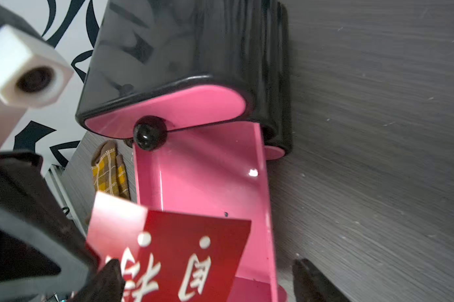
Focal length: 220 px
Q: When adding a border on one side to centre the black knob at (148, 132), which side is left without a border, left or right?
A: right
Q: Would a small rightward step of the gripper, as seen by the wrist camera, shrink its side-to-side gap to the black knob at (148, 132)?
A: no
Q: If you rotated this photo by 180 degrees, would the black knob at (148, 132) be the lower of the two, compared with the red postcard at (182, 268)?
A: yes
